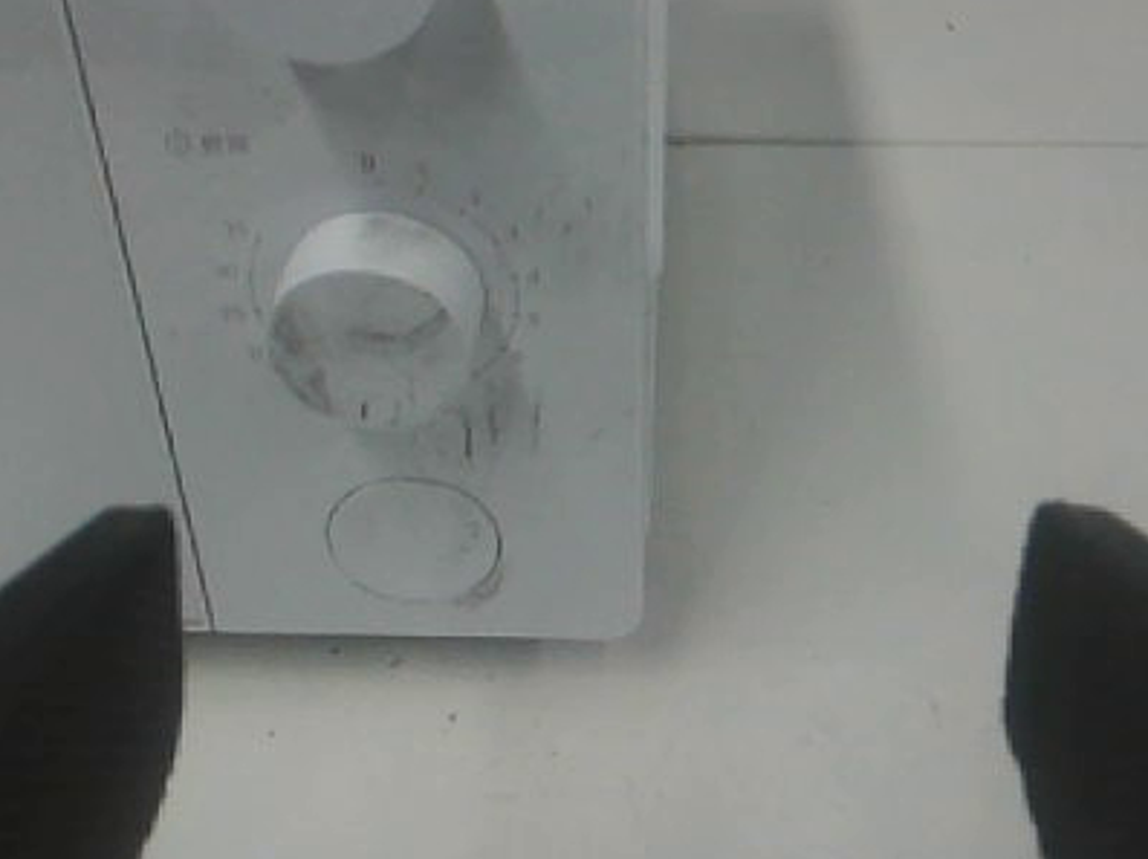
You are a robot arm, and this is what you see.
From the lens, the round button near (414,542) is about 0.298 m away.
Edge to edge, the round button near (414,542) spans 0.036 m.
